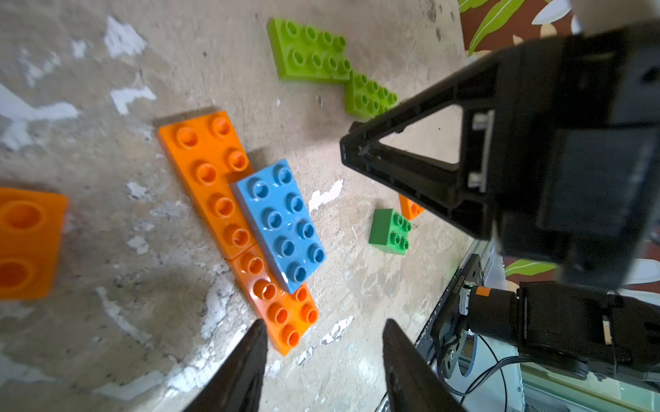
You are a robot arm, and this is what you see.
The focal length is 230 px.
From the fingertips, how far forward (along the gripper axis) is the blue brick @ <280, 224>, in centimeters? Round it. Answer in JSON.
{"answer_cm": 4}
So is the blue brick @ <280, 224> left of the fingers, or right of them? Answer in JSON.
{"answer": "left"}
